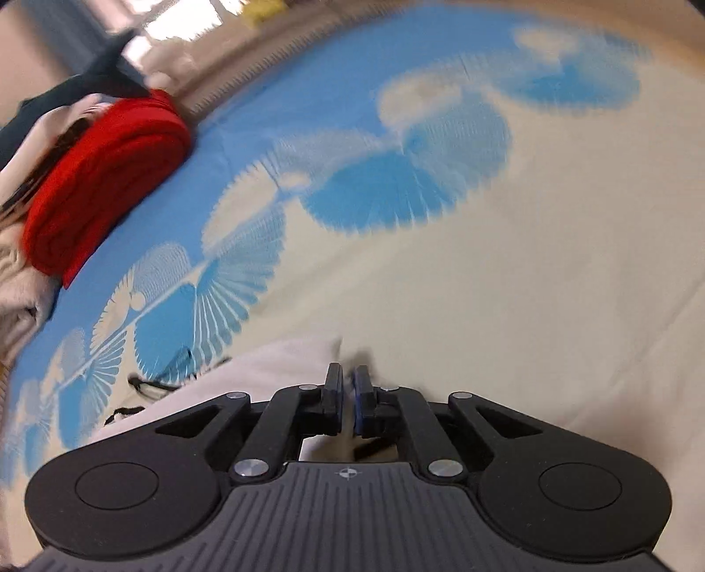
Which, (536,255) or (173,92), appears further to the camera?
(173,92)

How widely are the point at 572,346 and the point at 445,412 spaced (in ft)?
0.47

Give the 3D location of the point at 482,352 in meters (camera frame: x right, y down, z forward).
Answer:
(0.087, 0.037, 0.201)

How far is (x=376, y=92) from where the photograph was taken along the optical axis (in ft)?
1.51

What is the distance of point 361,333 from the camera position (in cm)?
24.7

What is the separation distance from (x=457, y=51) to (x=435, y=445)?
2.070 ft

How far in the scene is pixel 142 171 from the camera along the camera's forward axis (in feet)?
2.16

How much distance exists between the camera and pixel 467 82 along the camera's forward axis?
0.38 meters

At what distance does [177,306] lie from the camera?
38.6cm

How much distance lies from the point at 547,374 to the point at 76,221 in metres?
0.98

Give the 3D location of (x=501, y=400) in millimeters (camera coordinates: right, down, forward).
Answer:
(93, 64, 180)

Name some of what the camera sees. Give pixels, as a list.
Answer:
- white garment [264, 369]

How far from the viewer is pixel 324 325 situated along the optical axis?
0.870ft

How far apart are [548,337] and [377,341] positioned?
0.12 meters

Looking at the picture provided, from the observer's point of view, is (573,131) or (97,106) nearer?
(573,131)

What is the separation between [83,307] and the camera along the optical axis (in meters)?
0.57

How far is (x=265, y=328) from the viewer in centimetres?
29.4

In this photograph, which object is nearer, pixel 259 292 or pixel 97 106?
pixel 259 292
